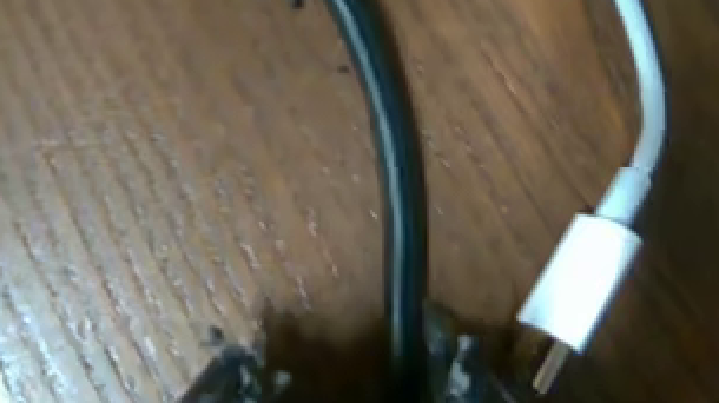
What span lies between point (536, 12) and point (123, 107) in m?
0.060

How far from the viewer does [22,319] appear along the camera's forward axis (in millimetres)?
100

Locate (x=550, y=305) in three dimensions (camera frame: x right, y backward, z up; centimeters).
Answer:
(2.5, -10.5, -1.4)

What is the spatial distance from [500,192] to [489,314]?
0.017 metres

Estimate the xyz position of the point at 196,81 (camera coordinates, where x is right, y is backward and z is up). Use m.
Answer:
(-0.023, -0.104, 0.017)

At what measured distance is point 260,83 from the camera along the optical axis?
0.345 ft

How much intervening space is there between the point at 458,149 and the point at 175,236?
0.133 feet

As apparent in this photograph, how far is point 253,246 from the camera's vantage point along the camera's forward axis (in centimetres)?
10.3

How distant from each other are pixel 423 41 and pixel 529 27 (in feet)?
0.051

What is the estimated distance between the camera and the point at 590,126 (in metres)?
0.109

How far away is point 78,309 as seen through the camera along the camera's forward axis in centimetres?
10.1

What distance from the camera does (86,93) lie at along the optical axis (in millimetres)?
103

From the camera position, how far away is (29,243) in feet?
0.331

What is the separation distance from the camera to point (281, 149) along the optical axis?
10.5 cm

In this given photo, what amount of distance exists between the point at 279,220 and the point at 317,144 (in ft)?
0.038

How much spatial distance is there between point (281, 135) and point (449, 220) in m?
0.026

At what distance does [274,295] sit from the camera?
0.103 metres

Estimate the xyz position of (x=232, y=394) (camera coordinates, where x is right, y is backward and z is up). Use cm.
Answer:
(-1.4, -8.6, -2.1)
